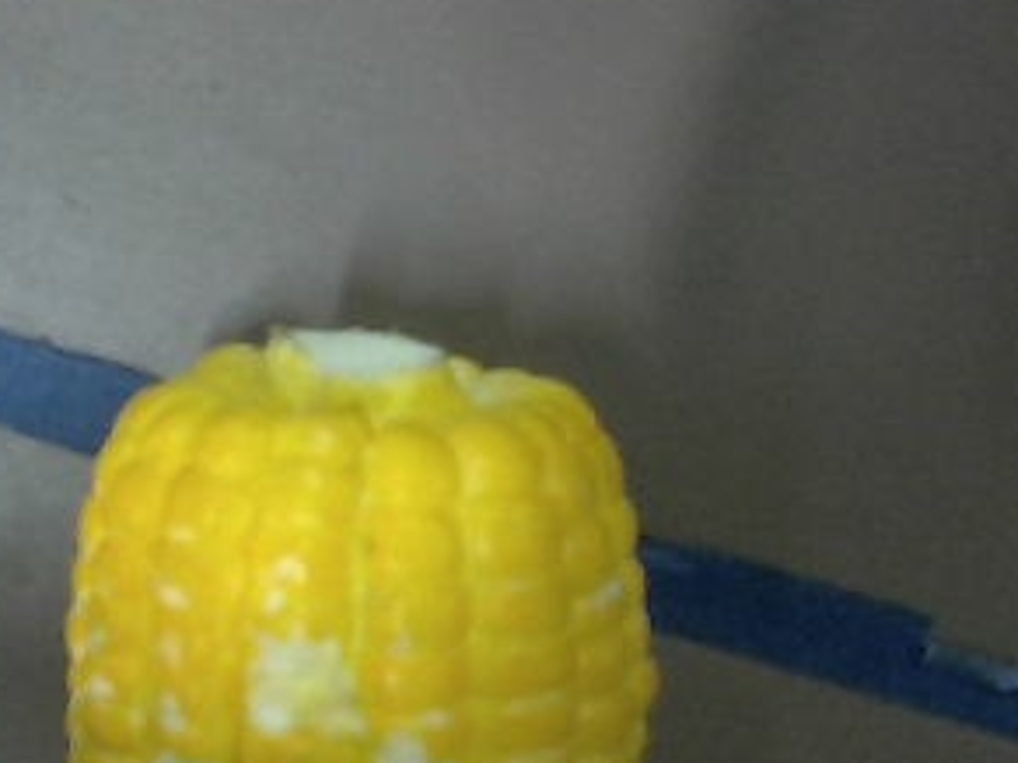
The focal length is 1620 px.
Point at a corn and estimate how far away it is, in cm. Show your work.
Pixel: (362, 642)
Edge pixels: (71, 714), (645, 714)
Apparent span = 645 - 71 = 574 px
Physical span: about 4.8 cm
Depth = focal length * physical span / apparent span = 1620 * 4.8 / 574 = 13.5 cm
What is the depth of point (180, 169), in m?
0.169
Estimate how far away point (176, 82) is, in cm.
16.8
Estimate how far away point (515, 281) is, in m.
0.169
